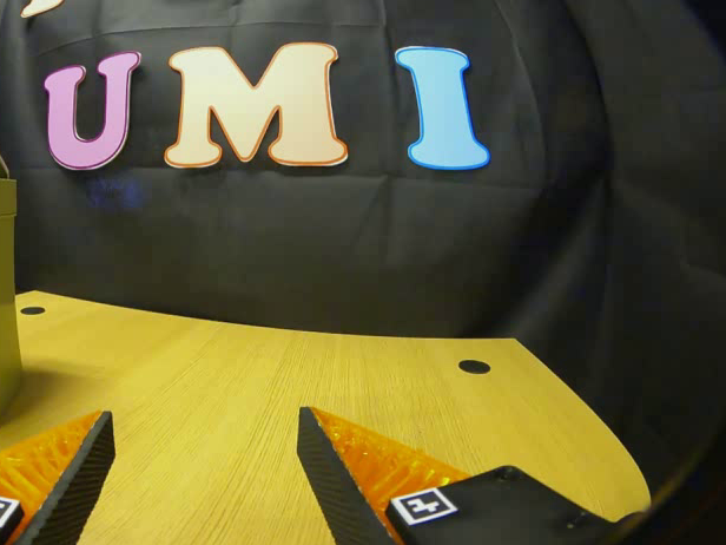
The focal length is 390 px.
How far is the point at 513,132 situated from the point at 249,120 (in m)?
0.528

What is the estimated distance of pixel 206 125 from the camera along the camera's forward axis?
0.625 metres

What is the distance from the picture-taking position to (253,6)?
59.5cm

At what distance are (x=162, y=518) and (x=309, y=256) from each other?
545mm

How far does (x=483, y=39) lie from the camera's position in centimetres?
62.9

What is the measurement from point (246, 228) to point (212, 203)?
3.42 inches

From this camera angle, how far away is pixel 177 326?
1.981 feet

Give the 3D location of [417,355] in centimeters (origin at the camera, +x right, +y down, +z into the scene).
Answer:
(9.8, 15.0, 59.8)

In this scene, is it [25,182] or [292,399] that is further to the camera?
[25,182]

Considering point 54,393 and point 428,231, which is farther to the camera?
point 428,231

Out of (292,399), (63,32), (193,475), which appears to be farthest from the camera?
(63,32)

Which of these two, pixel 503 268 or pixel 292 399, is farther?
pixel 503 268

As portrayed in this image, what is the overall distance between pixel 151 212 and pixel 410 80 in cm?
60.3

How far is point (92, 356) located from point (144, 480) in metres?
0.288

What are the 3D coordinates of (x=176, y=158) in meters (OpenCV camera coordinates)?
(-0.352, -0.256, 0.630)

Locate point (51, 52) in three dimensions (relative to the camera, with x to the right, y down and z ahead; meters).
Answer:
(-0.742, -0.681, 0.554)

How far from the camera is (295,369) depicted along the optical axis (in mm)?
503

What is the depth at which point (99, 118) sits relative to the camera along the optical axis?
23.68 inches

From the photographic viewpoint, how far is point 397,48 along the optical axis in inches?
24.61

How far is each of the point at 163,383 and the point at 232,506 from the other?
0.765ft

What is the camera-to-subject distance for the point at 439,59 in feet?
2.068

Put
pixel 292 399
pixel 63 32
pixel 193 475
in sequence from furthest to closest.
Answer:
pixel 63 32 → pixel 292 399 → pixel 193 475

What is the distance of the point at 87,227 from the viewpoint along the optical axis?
0.641 meters
